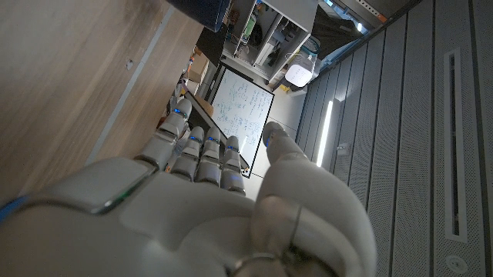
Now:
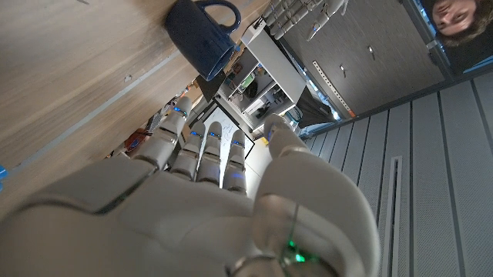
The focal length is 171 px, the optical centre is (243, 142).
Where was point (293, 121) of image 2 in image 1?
[311, 55]
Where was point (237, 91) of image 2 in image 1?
[241, 43]
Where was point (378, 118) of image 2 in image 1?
[420, 8]
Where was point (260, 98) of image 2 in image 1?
[268, 42]
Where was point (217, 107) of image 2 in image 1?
[226, 69]
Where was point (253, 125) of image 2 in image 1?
[267, 76]
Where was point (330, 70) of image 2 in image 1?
out of view
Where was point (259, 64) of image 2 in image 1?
[257, 0]
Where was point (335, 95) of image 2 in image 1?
[357, 2]
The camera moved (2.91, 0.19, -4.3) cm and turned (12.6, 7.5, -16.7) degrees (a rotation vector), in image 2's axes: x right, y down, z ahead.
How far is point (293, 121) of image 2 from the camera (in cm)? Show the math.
Match in image 1: (311, 55)
Lens distortion: small, but non-square pixels can throw off triangulation
Depth by eye ≈ 240.1 cm
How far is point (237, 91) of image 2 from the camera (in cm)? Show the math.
Match in image 1: (241, 43)
Lens distortion: small, but non-square pixels can throw off triangulation
Depth by eye ≈ 259.6 cm
